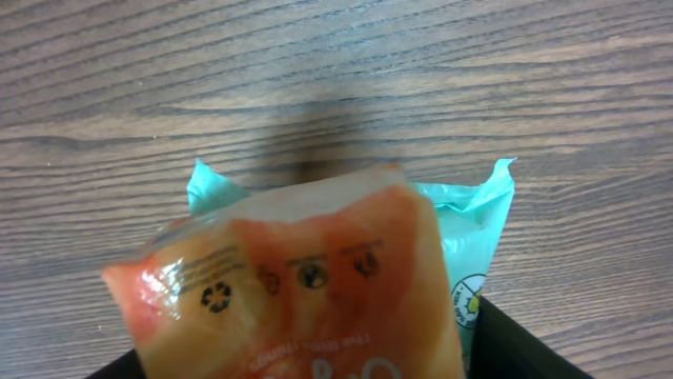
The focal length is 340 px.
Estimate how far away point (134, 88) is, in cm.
16.9
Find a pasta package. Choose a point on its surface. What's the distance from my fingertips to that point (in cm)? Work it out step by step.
Where the fingertips would meet: at (334, 311), depth ≈ 9.5 cm
Pasta package: at (288, 287), depth ≈ 6.3 cm
Forward = object depth - fingertip depth = 6.3 - 9.5 = -3.2 cm
Right of the fingertips ≈ -0.8 cm
Down from the fingertips ≈ -1.6 cm
Distance = √(forward² + right² + down²) = √((-3.2)² + (-0.8)² + (-1.6)²) = 3.7 cm
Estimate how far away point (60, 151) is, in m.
0.18
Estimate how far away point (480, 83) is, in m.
0.17
